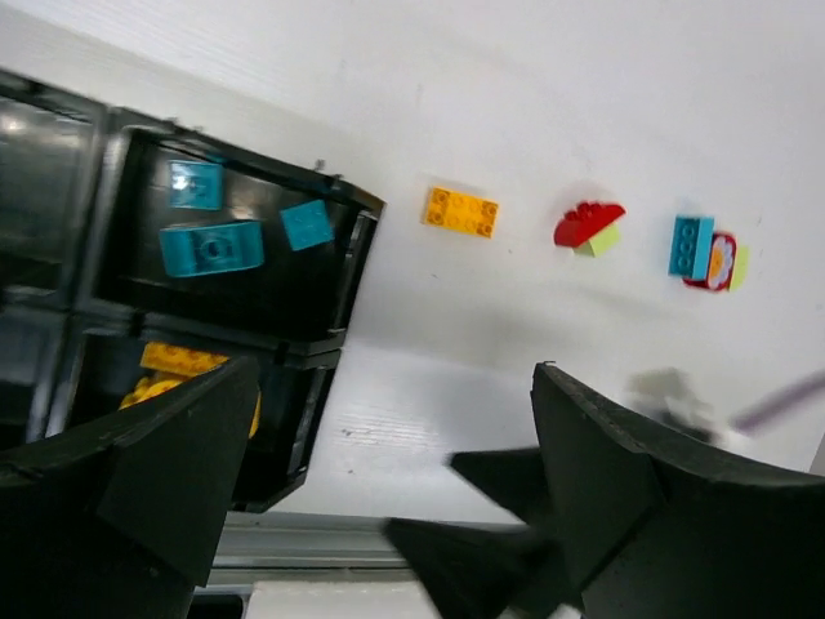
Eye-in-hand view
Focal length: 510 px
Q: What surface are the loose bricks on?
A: a white tabletop
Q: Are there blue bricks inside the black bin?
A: yes, a few
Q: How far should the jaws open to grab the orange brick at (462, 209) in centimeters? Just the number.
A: 3.2
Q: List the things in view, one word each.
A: bricks, bin, table, gripper
